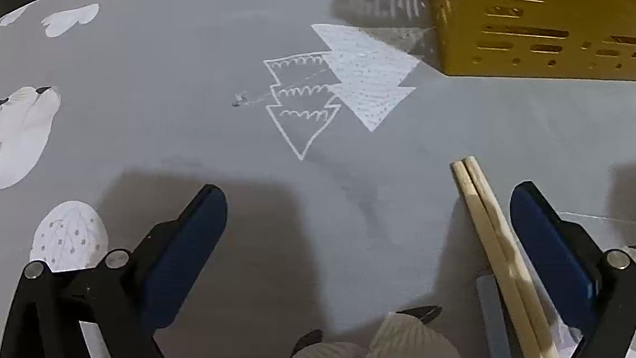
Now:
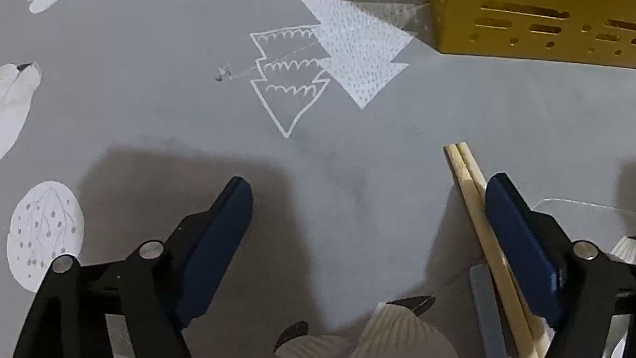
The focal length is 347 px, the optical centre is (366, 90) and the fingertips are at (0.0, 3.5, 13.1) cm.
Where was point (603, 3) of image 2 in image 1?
[602, 20]
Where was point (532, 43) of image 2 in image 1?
[534, 62]
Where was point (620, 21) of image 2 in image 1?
[619, 36]
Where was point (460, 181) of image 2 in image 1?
[466, 196]
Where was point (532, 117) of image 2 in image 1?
[536, 134]
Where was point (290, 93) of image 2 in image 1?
[304, 118]
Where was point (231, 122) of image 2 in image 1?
[247, 146]
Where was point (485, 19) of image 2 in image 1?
[487, 42]
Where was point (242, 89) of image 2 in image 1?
[258, 114]
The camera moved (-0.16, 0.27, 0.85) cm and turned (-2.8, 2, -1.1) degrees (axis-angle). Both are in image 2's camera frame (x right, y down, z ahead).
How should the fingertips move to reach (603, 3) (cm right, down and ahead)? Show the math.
Match in image 1: (602, 20)
Lens distortion: too large to triangulate
Depth ≈ 14.1 cm
Right of the camera ≈ 12.0 cm
Down from the camera ≈ -4.4 cm
Offset = (right, down, depth) - fingertips = (12.0, -4.4, 14.1) - (0.0, 3.5, 13.1) = (12.0, -7.9, 1.0) cm
Between the fingers? no
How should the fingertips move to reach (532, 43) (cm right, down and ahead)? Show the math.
Match in image 1: (534, 62)
Lens distortion: large, but it mostly cancels out here
Corrected for the turn = (534, 62) rotated by (2.8, -2, 1.1) degrees = (521, 49)
Shift in x = 521 - 532 = -11 px
Pixels from centre = 521 - 366 = 155 px
Depth = (focal length × move right - pixels from centre × move ahead) / shift = (347 × (-0.16) - 155 × 0.85) / (-11) = (-55.52 - 131.75) / (-11) = -187.27 / (-11) = 17.0 cm
Right of the camera ≈ 8.9 cm
Down from the camera ≈ -2.6 cm
Offset = (right, down, depth) - fingertips = (8.9, -2.6, 17.0) - (0.0, 3.5, 13.1) = (8.9, -6.1, 3.9) cm
Between the fingers? no
